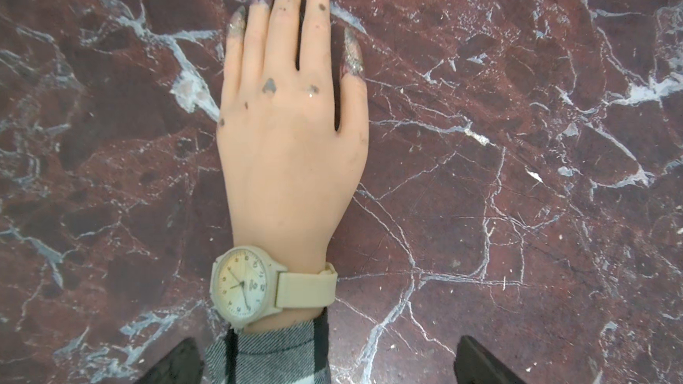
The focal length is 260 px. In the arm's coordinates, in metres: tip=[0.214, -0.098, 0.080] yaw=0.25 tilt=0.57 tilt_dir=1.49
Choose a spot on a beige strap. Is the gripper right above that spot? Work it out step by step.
Beige strap: at (302, 290)
Going straight down, the gripper lands at: (313, 319)
Gap right in the image ≈ -0.006 m
Gap up in the image ≈ 0.014 m
Image right, in the arm's axes = (cos(yaw), sin(yaw)) = (cos(0.25), sin(0.25)) = (0.969, 0.247)
Image up, in the arm's axes = (-sin(yaw), cos(yaw)) = (-0.247, 0.969)
Move = gap right × image right + gap up × image up = -0.006 × (0.969, 0.247) + 0.014 × (-0.247, 0.969) = (-0.009, 0.012) m
Target = tip + move = (0.214, -0.098) + (-0.009, 0.012) = (0.205, -0.086) m
Distance to move = √((-0.009)² + 0.012²) = 0.015 m
Lined up (within 0.02 m)? 0.015 < 0.02, so yes
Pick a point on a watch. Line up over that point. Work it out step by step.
Watch: at (256, 287)
Going straight down, the gripper lands at: (313, 319)
Gap right in the image ≈ -0.026 m
Gap up in the image ≈ 0.016 m
Image right, in the arm's axes = (cos(yaw), sin(yaw)) = (cos(0.25), sin(0.25)) = (0.969, 0.247)
Image up, in the arm's axes = (-sin(yaw), cos(yaw)) = (-0.247, 0.969)
Move = gap right × image right + gap up × image up = -0.026 × (0.969, 0.247) + 0.016 × (-0.247, 0.969) = (-0.029, 0.009) m
Target = tip + move = (0.214, -0.098) + (-0.029, 0.009) = (0.185, -0.089) m
Distance to move = √((-0.029)² + 0.009²) = 0.030 m
Lined up already (within 0.02 m)? 0.030 ≥ 0.02, so no
